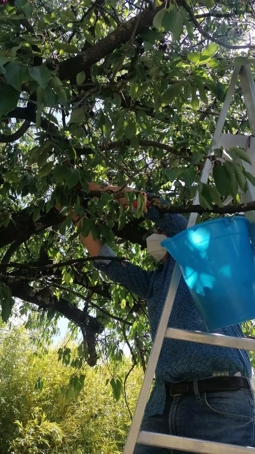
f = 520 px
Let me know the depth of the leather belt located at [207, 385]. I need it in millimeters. Somewhere near 2028 millimeters.
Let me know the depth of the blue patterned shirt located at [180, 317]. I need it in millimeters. Somewhere near 2150 millimeters.
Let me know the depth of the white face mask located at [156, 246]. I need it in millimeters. Somewhere near 2345 millimeters.
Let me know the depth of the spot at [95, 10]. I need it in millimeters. Somewhere near 2446 millimeters.
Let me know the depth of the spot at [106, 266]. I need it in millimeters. Somewhere near 2599 millimeters.
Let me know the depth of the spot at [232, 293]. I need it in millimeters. Somewhere near 1745 millimeters.
